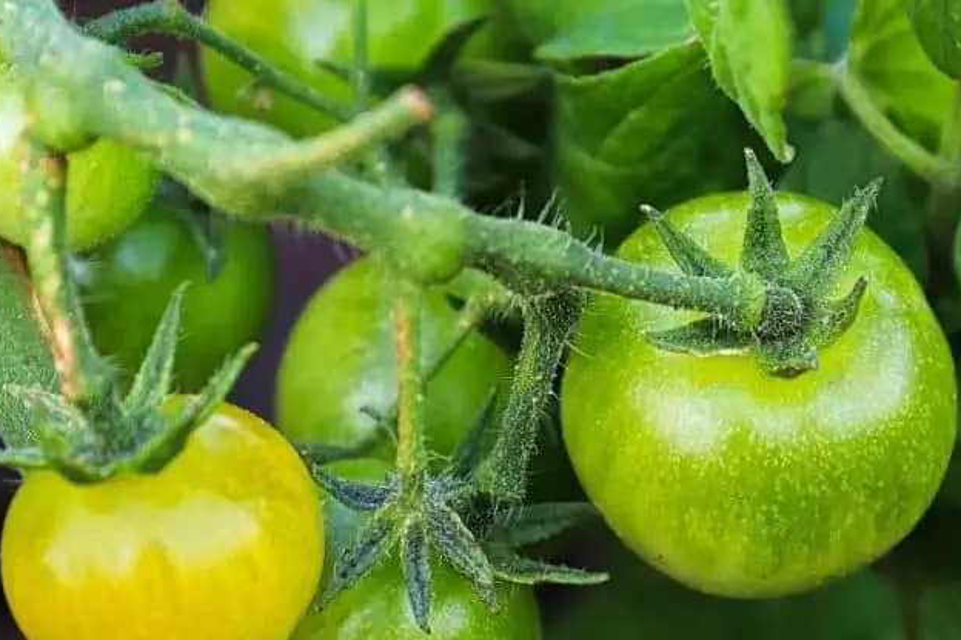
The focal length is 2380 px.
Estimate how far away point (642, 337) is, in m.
0.268
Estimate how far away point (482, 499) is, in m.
0.276
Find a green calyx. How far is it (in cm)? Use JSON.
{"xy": [113, 417], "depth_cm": 22.9}
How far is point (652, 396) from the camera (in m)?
0.270
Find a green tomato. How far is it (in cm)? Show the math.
Pixel: (761, 433)
Opposite edges: (565, 442), (954, 406)
Apparent span = sqrt((954 - 565)**2 + (442 - 406)**2) = 391 px
Actual span ~ 4.5 cm
Distance from the camera = focal length * actual span / apparent span = 2380 * 4.5 / 391 = 27.4 cm
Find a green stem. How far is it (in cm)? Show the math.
Pixel: (59, 285)
Opposite edges: (28, 137), (88, 411)
Apparent span = sqrt((88 - 28)**2 + (411 - 137)**2) = 280 px
Actual span ~ 2.6 cm
Distance from the camera = focal length * actual span / apparent span = 2380 * 2.6 / 280 = 22.1 cm
